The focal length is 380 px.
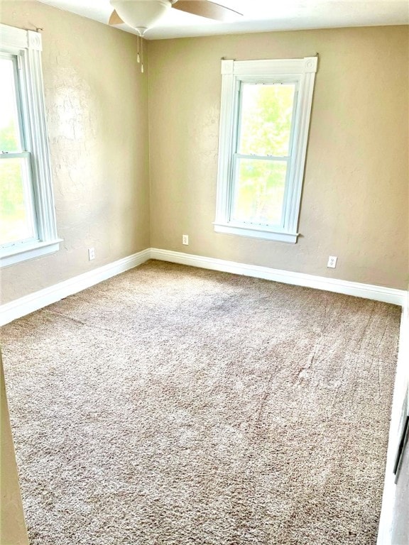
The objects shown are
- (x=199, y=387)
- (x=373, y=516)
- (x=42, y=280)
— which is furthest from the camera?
(x=42, y=280)

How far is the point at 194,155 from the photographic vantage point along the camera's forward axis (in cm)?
423

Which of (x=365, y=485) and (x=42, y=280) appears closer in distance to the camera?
(x=365, y=485)

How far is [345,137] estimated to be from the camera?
3523 millimetres

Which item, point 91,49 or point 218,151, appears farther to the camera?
point 218,151

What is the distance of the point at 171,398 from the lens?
2266 mm

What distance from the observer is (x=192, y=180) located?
14.2ft

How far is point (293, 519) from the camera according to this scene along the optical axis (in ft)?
5.18

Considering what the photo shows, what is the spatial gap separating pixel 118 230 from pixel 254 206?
1.49 meters

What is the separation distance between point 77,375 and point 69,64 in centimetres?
252

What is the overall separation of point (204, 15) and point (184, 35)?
6.19 ft

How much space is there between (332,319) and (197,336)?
1.22 metres

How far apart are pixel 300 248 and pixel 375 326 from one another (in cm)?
112

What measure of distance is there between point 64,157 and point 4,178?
1.90 feet

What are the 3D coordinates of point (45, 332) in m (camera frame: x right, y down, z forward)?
(-1.22, 0.46, 2.95)

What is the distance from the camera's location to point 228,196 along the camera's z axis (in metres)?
4.18

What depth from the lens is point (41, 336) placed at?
2895mm

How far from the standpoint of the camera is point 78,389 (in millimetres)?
2314

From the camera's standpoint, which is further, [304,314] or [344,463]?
[304,314]

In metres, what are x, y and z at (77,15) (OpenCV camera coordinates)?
(-1.05, -2.12, 3.18)

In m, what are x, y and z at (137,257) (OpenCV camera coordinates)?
(-0.79, -0.18, 4.54)

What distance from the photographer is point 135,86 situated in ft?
13.2

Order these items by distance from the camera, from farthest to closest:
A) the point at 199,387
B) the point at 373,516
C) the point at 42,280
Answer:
the point at 42,280, the point at 199,387, the point at 373,516
